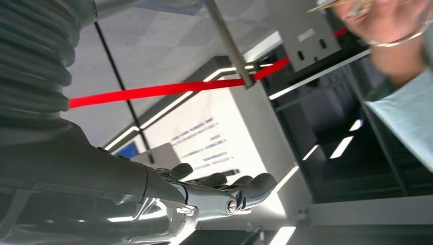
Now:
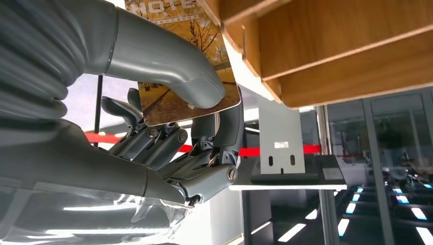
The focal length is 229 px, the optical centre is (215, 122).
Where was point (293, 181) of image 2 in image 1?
[332, 63]
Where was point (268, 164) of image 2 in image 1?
[299, 59]
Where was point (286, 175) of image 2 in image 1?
[321, 61]
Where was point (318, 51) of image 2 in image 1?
out of view
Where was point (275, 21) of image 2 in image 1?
out of view
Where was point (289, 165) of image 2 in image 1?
[321, 50]
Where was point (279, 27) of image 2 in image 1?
out of view
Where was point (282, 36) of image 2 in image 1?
out of view
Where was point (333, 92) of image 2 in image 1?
out of view
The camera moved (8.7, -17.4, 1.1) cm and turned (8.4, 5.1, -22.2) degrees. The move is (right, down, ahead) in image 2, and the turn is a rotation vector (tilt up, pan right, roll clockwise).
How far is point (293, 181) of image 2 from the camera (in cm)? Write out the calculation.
Same point in image 1: (332, 63)
Lens distortion: small
With the camera's turn undone = (332, 63) rotated by (-8.4, -5.1, 22.2) degrees = (313, 140)
Disparity in y = 140 − 181 = -41 px
Pixels from centre = 140 − 122 = 18 px
Depth = (focal length × move down − pixels from centre × move ahead) ÷ disparity = (229 × (-17.4) − 18 × 1.1) ÷ (-41) = (-3984.6 − 19.8) ÷ (-41) = -4004.4 ÷ (-41) = 97.7 cm
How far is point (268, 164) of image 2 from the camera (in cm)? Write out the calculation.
Same point in image 1: (299, 59)
Lens distortion: small
With the camera's turn undone = (299, 59) rotated by (-8.4, -5.1, 22.2) degrees = (286, 125)
Disparity in y = 125 − 164 = -39 px
Pixels from centre = 125 − 122 = 3 px
Depth = (focal length × move down − pixels from centre × move ahead) ÷ disparity = (229 × (-17.4) − 3 × 1.1) ÷ (-39) = (-3984.6 − 3.3) ÷ (-39) = -3987.9 ÷ (-39) = 102.3 cm
